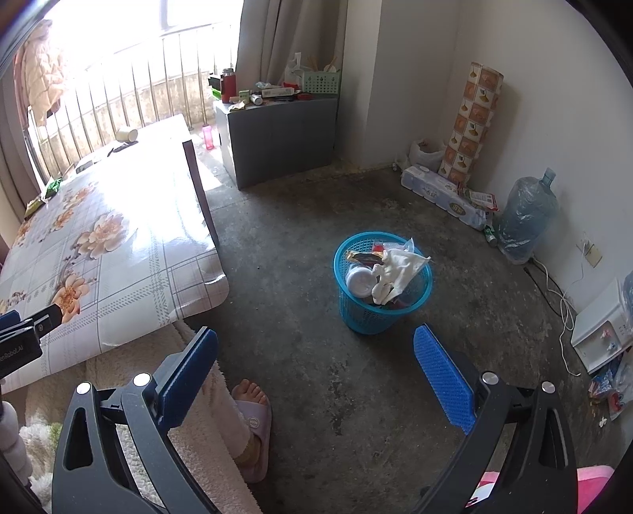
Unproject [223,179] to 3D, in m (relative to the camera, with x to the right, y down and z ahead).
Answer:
(-0.497, -0.449, 1.204)

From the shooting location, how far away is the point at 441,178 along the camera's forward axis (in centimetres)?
114.2

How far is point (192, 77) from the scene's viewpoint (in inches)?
58.32

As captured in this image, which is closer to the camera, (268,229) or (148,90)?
(268,229)

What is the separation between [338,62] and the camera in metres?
1.001

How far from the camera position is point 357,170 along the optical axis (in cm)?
130.4

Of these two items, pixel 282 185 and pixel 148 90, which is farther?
pixel 148 90

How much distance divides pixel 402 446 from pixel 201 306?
0.612 metres

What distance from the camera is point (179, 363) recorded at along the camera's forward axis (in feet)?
0.252

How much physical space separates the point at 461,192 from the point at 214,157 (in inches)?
58.68

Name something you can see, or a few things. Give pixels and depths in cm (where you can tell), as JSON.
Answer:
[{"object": "slipper", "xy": [249, 415], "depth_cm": 46.8}, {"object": "blue mesh trash basket", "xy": [381, 305]}, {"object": "patterned roll", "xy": [472, 127], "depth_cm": 87.8}, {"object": "grey cabinet", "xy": [277, 135], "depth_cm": 101.9}, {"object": "water jug", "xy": [525, 218]}]

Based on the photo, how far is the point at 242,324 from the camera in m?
0.692

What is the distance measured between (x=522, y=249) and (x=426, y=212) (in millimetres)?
543

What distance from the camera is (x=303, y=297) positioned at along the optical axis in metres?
0.765

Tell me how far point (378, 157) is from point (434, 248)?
26.29 inches

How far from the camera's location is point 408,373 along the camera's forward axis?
60.5 centimetres

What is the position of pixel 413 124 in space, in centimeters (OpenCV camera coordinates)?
(58.6, -82.2, 119.5)

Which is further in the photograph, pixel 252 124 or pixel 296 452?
pixel 252 124
